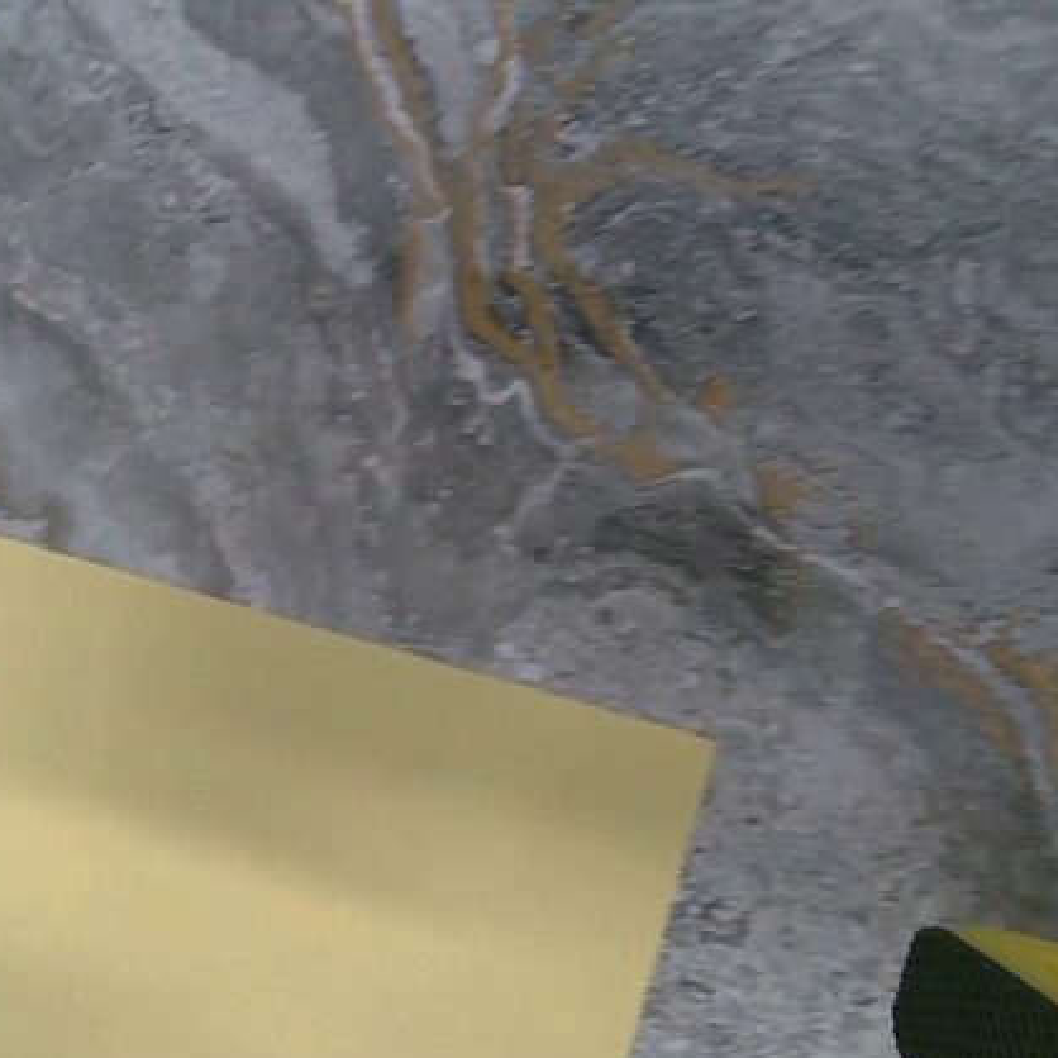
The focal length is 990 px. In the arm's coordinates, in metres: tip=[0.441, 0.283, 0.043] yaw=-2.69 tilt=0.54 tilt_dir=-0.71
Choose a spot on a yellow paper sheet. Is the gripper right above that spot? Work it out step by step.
Yellow paper sheet: pixel (292, 904)
Spot straight below the gripper: (475, 912)
Error right in the picture ~ -0.022 m
Error up in the picture ~ 0.000 m
Picture right, in the arm's axes = (cos(yaw), sin(yaw)) = (cos(-2.69), sin(-2.69)) = (-0.900, -0.436)
Picture up, in the arm's axes = (-sin(yaw), cos(yaw)) = (0.436, -0.900)
Move = error right * picture right + error up * picture up = -0.022 * (-0.900, -0.436) + 0.000 * (0.436, -0.900) = (0.020, 0.010) m
New position = tip + move = (0.441, 0.283) + (0.020, 0.010) = (0.461, 0.293) m
Distance to move = sqrt(0.020**2 + 0.010**2) = 0.022 m
Lined up (within 0.02 m)? 0.022 >= 0.02, so no
